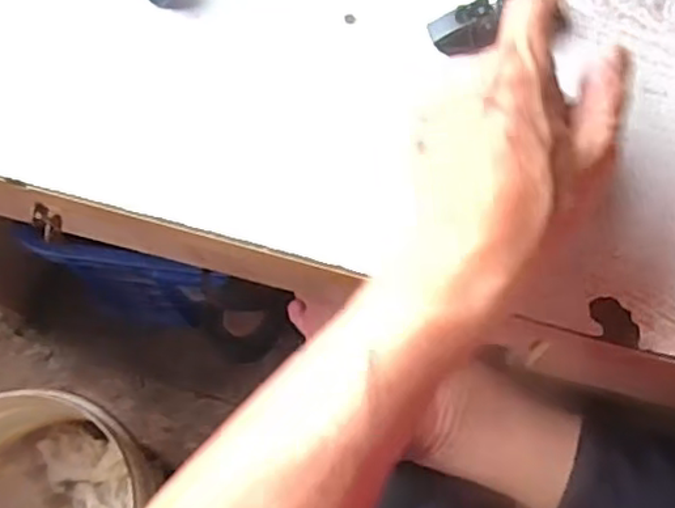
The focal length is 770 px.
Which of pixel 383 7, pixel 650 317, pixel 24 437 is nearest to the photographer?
pixel 650 317

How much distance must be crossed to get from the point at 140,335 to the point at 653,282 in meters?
0.871

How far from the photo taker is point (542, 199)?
0.299 metres

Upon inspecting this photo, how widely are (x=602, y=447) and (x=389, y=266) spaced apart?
0.275 metres

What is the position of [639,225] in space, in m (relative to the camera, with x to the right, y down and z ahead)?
(0.150, -0.014, 0.370)

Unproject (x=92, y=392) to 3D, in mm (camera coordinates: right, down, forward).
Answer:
(-345, 193, 1129)

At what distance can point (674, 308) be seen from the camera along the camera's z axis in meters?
0.361

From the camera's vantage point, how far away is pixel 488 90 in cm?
30.4

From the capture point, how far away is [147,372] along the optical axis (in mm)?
1131

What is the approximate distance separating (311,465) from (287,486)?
0.012 meters

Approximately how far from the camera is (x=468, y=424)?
1.735 feet

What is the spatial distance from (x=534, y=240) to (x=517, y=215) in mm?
12

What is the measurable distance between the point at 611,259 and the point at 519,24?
4.92 inches

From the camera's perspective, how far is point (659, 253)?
1.208ft

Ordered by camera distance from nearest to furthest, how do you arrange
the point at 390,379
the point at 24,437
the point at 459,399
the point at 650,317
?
the point at 390,379 < the point at 650,317 < the point at 459,399 < the point at 24,437

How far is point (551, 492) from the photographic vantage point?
1.740 ft

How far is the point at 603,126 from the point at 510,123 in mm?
46

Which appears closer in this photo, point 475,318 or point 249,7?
point 475,318

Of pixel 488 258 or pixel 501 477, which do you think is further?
pixel 501 477

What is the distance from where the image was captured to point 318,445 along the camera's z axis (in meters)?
0.298

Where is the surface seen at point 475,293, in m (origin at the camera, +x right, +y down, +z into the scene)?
(0.054, 0.015, 0.300)

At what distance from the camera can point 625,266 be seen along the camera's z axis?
364 mm

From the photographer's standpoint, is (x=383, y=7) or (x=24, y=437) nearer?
(x=383, y=7)
